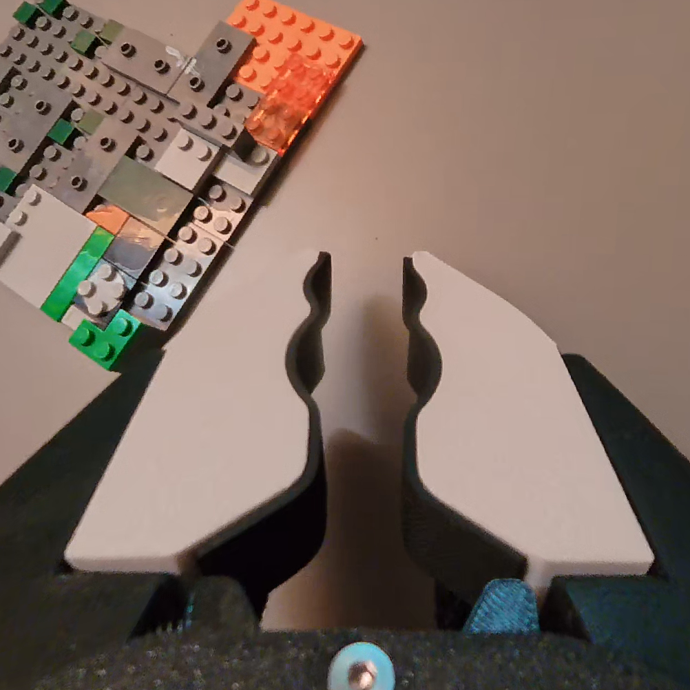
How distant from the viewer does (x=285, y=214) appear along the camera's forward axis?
172 mm

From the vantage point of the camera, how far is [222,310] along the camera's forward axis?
4.11 inches

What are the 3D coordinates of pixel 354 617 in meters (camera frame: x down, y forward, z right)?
(0.068, 0.148, 0.003)

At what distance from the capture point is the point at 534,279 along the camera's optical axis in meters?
0.15

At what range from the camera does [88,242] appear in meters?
0.18

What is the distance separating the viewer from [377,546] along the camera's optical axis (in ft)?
0.49

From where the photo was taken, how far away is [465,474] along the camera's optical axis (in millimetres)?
74

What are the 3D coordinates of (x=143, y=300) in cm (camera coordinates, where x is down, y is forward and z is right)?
(-1.5, 17.3, -6.1)

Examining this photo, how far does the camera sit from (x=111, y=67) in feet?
0.62

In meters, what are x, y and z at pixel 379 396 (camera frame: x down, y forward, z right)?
(0.013, 0.156, 0.010)

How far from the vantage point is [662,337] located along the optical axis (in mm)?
141

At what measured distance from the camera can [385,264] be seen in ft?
0.53

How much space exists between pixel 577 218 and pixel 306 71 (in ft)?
0.32

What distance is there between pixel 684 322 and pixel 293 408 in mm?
112
